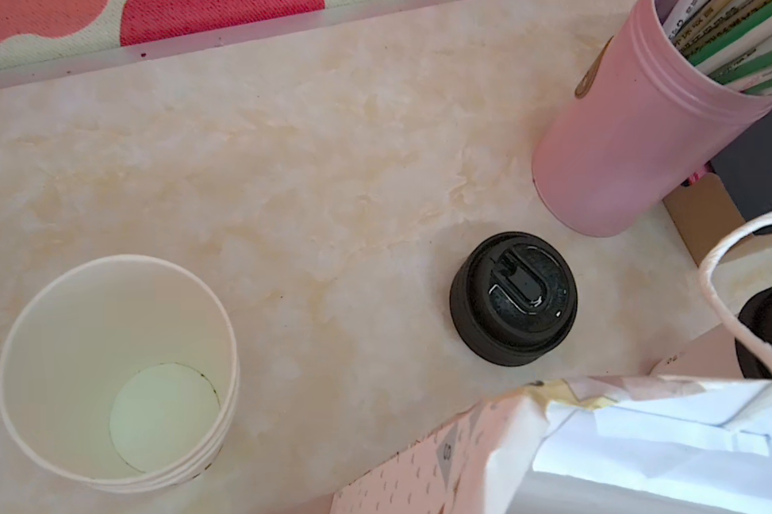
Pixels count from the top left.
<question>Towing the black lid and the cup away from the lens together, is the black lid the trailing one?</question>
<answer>no</answer>
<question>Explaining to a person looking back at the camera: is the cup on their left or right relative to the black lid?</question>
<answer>right</answer>
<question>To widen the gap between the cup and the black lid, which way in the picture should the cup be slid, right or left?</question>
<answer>left</answer>
